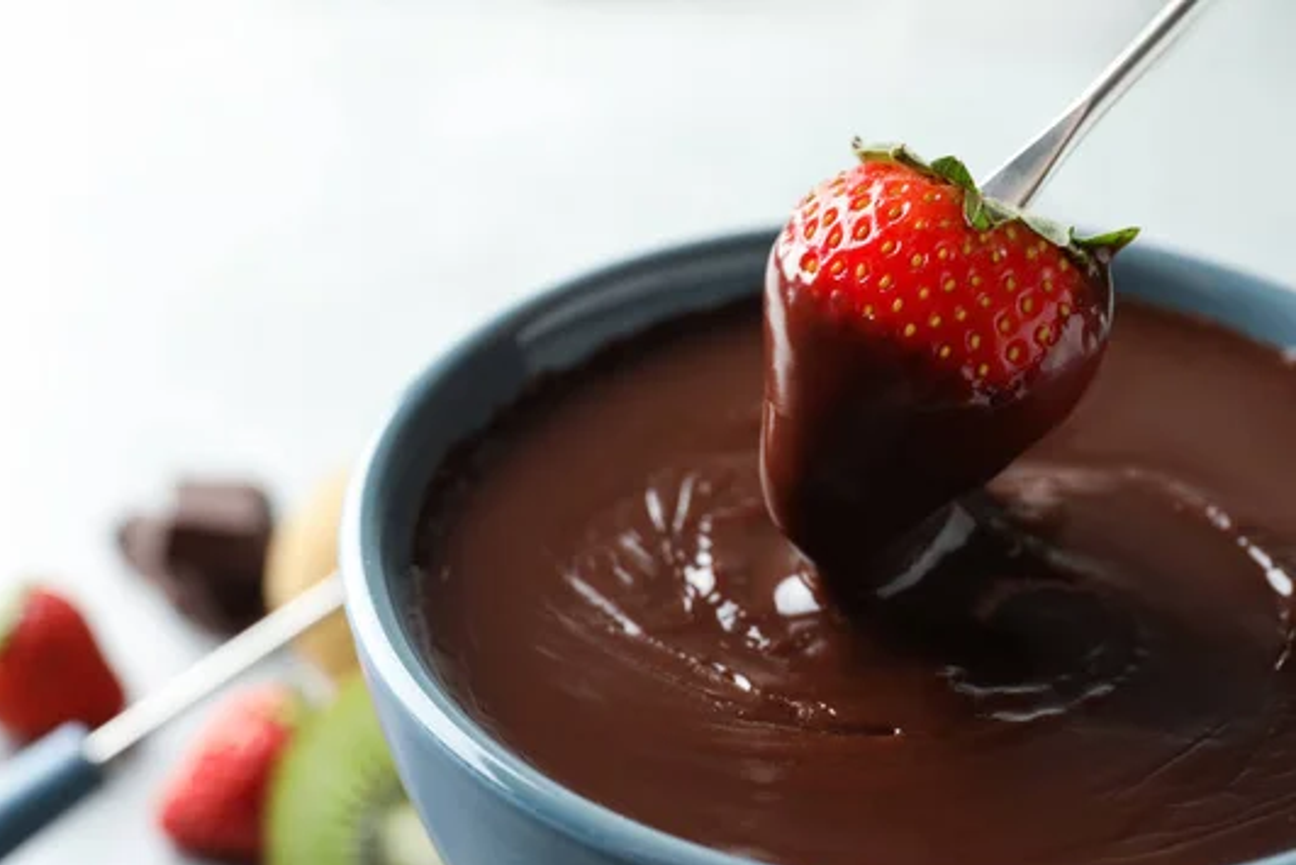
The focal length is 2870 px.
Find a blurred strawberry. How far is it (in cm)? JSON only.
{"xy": [230, 776], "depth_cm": 39.1}
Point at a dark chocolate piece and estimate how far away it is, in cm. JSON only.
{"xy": [205, 551], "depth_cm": 43.0}
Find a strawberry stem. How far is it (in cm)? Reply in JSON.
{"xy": [997, 208], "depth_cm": 28.8}
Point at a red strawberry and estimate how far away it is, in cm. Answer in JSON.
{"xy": [914, 352], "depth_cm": 28.9}
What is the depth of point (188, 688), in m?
0.416
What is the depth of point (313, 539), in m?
0.426
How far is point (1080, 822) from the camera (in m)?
0.278
